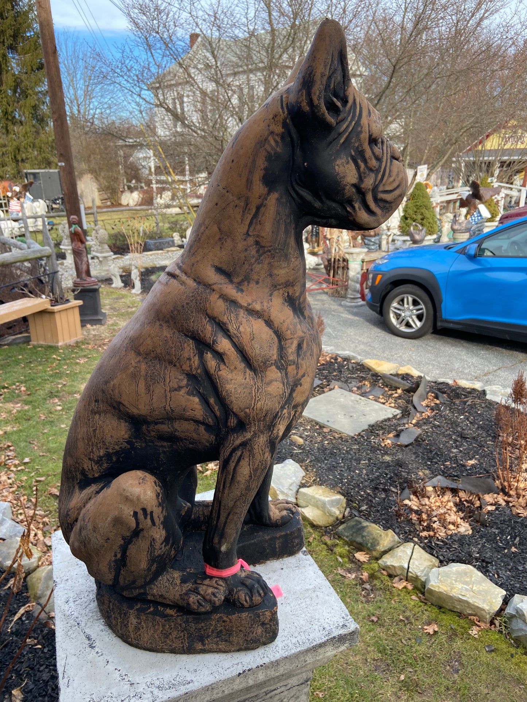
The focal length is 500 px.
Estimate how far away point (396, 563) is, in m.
3.096
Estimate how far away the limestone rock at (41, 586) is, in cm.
293.0
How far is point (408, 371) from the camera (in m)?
5.773
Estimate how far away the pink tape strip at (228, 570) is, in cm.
173.2
